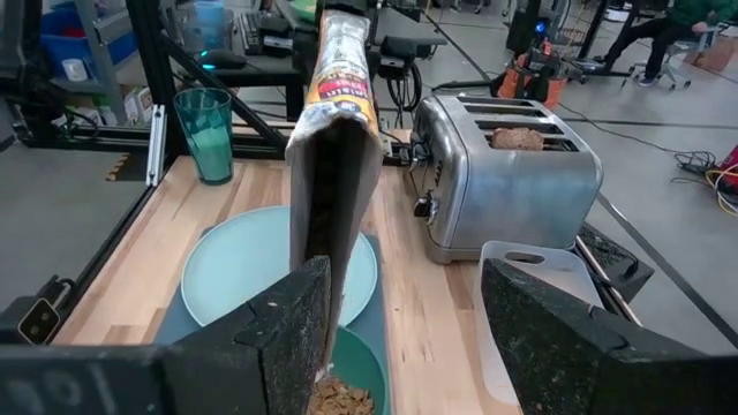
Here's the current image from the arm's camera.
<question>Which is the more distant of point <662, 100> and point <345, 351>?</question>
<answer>From the camera's viewpoint, the farther of point <662, 100> and point <345, 351> is point <662, 100>.</answer>
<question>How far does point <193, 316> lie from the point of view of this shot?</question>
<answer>Point <193, 316> has a depth from the camera of 47.4 cm.</answer>
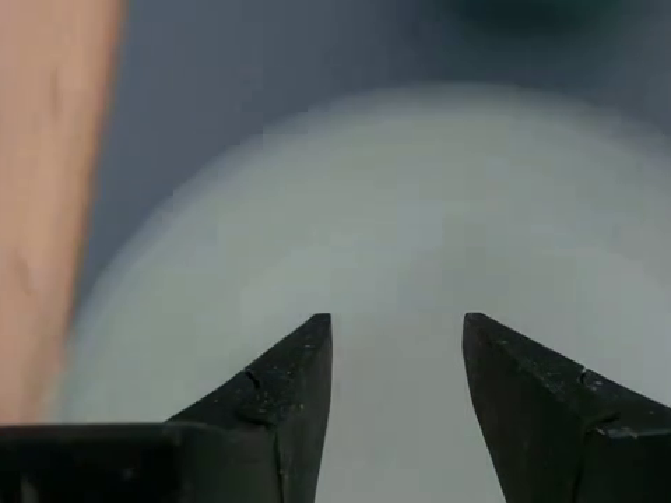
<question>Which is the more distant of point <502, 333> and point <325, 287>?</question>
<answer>From the camera's viewpoint, the farther of point <502, 333> and point <325, 287> is point <325, 287>.</answer>
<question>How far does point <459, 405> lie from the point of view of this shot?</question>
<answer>Point <459, 405> has a depth from the camera of 14.8 cm.</answer>
